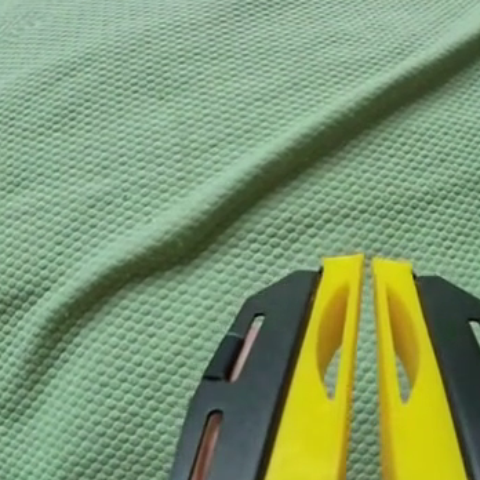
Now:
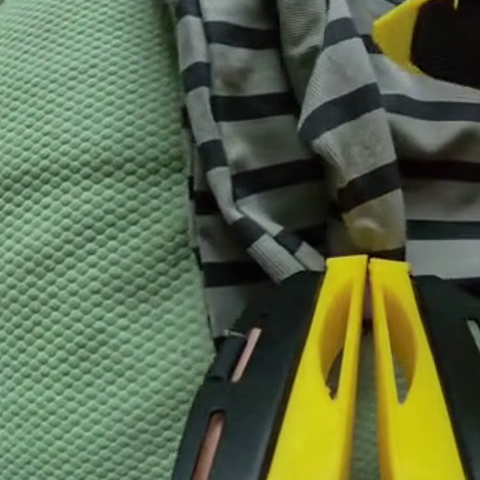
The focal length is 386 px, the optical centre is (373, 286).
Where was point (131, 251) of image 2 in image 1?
[0, 382]
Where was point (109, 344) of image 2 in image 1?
[1, 457]
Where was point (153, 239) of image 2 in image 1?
[12, 370]
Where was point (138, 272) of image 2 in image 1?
[8, 398]
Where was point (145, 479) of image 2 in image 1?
out of view
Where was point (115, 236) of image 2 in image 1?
out of view
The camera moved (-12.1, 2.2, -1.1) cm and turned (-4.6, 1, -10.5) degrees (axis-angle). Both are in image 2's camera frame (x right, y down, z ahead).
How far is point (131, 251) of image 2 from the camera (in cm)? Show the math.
Match in image 1: (0, 382)
Lens distortion: too large to triangulate
Depth ≈ 18.4 cm
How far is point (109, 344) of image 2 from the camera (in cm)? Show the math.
Match in image 1: (1, 457)
Lens distortion: too large to triangulate
Depth ≈ 17.9 cm
